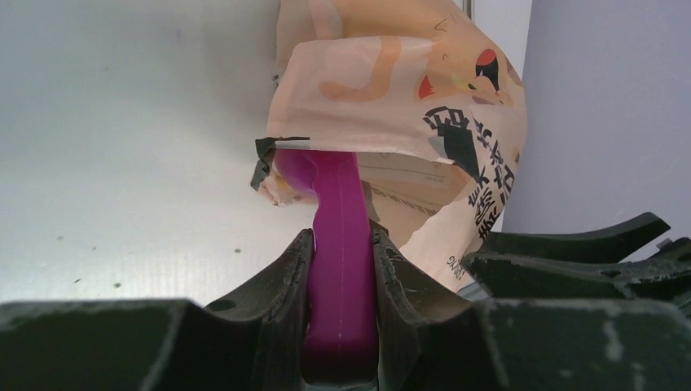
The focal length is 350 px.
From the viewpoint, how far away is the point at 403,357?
62 mm

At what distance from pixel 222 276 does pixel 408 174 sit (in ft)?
0.485

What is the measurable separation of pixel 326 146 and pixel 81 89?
12.8cm

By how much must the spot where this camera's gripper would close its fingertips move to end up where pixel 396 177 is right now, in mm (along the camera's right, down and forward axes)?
(30, -29, 55)

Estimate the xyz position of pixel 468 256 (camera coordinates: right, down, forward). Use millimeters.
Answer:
(78, 38, 225)

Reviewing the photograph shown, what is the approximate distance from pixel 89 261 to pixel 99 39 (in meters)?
0.116

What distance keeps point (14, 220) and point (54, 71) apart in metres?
0.073

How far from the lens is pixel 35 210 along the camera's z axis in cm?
16.8

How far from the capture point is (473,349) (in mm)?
37

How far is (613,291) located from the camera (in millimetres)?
188

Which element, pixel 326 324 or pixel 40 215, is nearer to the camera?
pixel 326 324

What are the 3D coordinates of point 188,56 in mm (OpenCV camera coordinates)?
(-95, -84, 208)

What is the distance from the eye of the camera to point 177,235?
0.219 metres

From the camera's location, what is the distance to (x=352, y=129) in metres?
0.168

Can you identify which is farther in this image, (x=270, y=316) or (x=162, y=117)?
(x=162, y=117)

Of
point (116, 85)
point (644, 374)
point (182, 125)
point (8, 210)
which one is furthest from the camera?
point (182, 125)

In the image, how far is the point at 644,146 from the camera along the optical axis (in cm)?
54.4

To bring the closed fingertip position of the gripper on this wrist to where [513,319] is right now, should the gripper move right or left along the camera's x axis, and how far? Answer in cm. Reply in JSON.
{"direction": "right", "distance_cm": 1.7}

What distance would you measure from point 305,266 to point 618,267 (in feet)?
0.625

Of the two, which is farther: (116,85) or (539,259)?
(539,259)

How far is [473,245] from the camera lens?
0.229m

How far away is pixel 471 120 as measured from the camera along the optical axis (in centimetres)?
19.7

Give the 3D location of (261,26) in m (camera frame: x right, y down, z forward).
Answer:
(-0.059, -0.118, 0.240)

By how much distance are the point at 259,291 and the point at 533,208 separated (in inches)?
26.98

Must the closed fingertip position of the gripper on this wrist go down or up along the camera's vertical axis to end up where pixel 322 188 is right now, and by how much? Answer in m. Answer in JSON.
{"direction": "up", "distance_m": 0.021}

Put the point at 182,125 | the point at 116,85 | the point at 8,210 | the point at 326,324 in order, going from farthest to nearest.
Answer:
1. the point at 182,125
2. the point at 116,85
3. the point at 8,210
4. the point at 326,324

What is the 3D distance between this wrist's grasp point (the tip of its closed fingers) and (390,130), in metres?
0.059
